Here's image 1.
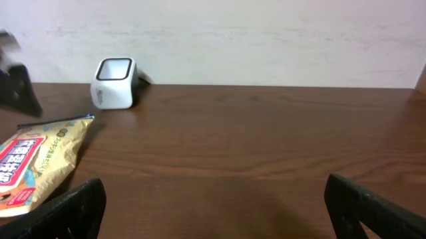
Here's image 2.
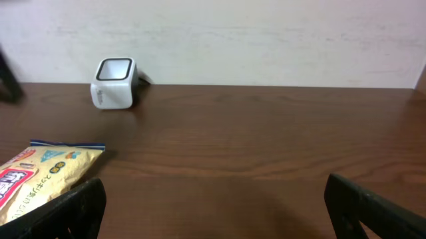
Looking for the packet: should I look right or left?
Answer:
left
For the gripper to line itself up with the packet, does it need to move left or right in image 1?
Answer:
left
